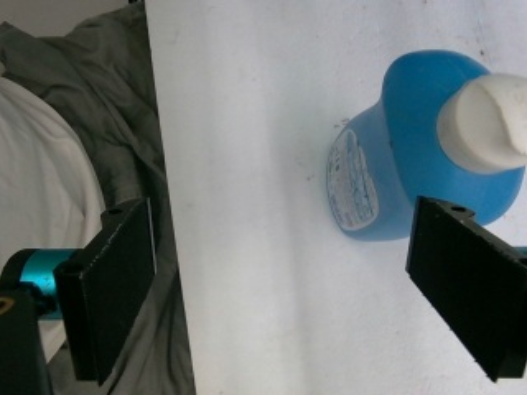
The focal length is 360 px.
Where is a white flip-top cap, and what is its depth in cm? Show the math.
Position in the image: (499, 132)
Edges: (484, 76), (508, 168)
Size in the image = sqrt((508 - 484)**2 + (168 - 76)**2) = 95 px
True size ~ 2.9 cm
Depth = focal length * true size / size in the image = 360 * 2.9 / 95 = 11.0 cm
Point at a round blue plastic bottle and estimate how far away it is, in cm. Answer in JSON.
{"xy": [391, 167], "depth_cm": 15.1}
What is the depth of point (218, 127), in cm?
31.6
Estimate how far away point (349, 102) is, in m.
0.313
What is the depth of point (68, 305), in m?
0.066
